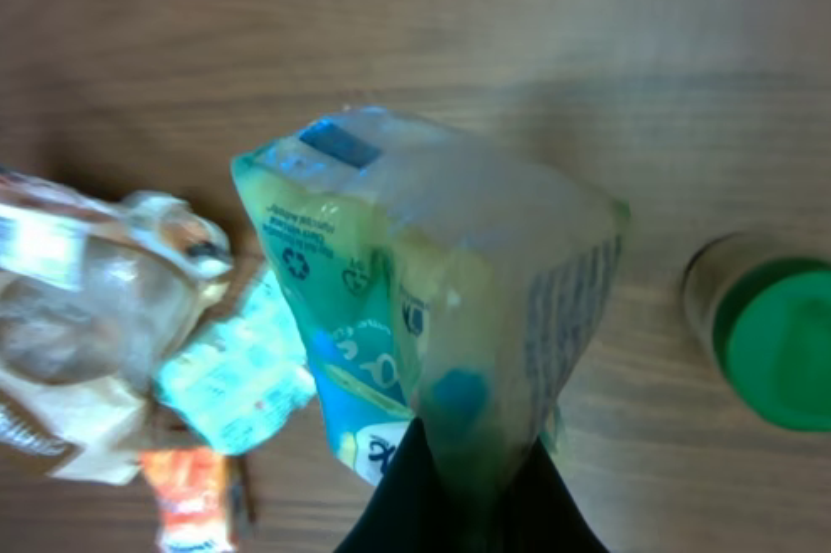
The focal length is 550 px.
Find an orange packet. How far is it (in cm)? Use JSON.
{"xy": [185, 471], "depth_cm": 32.4}
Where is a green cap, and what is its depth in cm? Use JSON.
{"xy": [815, 353], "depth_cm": 17.9}
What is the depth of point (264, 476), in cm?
35.2
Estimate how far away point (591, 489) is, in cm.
32.2
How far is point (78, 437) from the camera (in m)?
0.311
